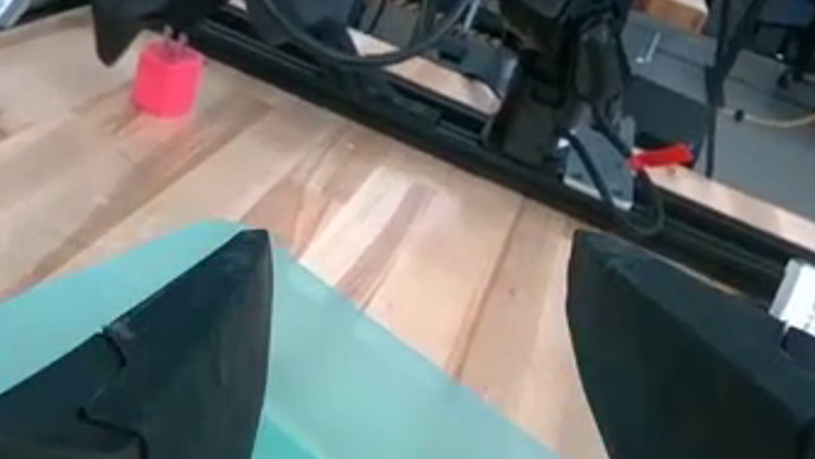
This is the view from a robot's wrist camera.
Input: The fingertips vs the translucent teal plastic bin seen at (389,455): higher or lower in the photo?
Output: higher
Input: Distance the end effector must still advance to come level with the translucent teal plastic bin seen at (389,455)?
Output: roughly 15.4 centimeters
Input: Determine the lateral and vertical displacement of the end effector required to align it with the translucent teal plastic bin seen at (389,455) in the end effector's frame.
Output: right: 0.1 centimeters / down: 17.3 centimeters
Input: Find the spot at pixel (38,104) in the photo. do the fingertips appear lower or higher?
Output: lower
